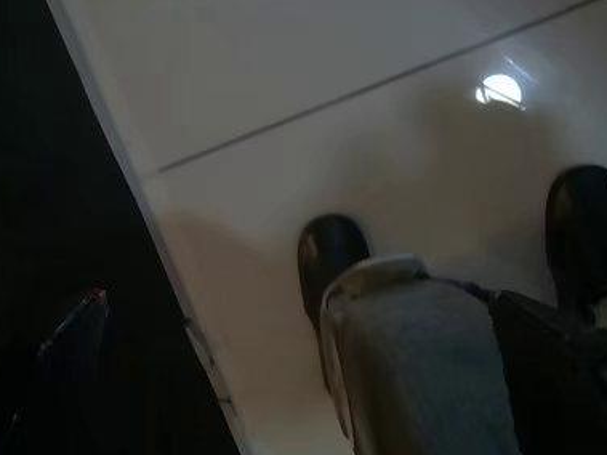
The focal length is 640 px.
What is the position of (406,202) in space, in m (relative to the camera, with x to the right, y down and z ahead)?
(0.098, -0.024, 0.632)

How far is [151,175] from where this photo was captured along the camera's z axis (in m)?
0.60

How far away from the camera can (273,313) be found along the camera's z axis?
62.7 centimetres

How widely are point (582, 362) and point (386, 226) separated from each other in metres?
0.55

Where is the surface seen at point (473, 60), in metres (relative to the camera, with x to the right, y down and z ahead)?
(0.157, -0.155, 0.614)

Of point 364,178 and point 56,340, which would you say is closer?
point 56,340

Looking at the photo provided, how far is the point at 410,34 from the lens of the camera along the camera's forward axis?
61.2 centimetres

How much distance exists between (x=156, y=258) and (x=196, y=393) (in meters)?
0.14

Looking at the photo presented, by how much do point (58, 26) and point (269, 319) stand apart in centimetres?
34.7

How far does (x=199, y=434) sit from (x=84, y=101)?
0.36 meters

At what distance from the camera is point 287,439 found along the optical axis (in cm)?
64.2

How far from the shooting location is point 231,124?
0.60 m

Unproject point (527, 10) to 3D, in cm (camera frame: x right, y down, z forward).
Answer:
(20.7, -20.1, 61.7)

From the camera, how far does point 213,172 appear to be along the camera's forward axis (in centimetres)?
60.8

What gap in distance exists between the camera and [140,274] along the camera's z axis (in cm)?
64.7

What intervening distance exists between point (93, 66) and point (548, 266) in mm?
470

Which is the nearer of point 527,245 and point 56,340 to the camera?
point 56,340

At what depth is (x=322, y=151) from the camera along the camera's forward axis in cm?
61.8

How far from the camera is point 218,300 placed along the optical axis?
0.62 meters

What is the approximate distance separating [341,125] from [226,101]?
0.364ft
